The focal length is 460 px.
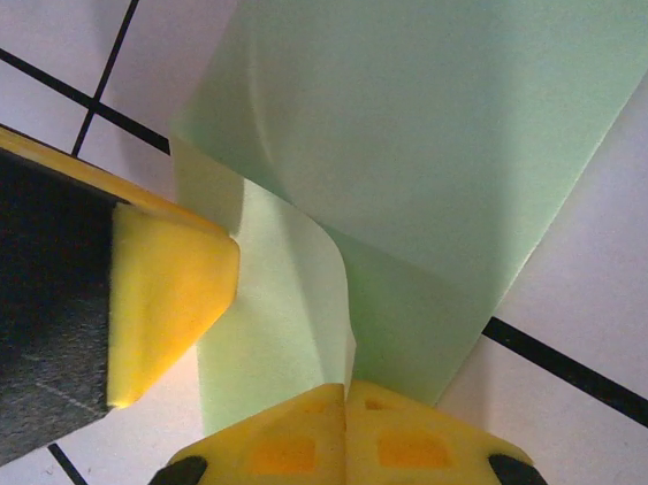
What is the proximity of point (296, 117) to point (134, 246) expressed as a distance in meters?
0.054

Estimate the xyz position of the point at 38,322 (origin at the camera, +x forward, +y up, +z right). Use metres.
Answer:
(0.067, -0.012, -0.042)

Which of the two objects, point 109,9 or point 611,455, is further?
point 109,9

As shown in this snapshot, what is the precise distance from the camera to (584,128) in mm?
80

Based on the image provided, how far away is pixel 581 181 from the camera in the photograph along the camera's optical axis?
0.259 ft

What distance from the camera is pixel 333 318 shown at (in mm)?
100

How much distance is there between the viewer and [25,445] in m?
0.070

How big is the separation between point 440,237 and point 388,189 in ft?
0.051

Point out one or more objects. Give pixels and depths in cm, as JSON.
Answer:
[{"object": "paper", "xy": [449, 109], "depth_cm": 9.2}]

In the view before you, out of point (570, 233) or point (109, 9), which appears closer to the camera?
point (570, 233)

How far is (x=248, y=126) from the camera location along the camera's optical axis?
0.386 ft

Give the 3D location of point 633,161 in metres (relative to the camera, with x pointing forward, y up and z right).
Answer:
(0.075, 0.014, 0.053)

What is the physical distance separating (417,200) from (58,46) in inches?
5.92

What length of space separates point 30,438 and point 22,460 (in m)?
0.104

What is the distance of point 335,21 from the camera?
0.108 metres

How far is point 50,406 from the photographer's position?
2.79 inches

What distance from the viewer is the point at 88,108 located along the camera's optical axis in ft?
0.500
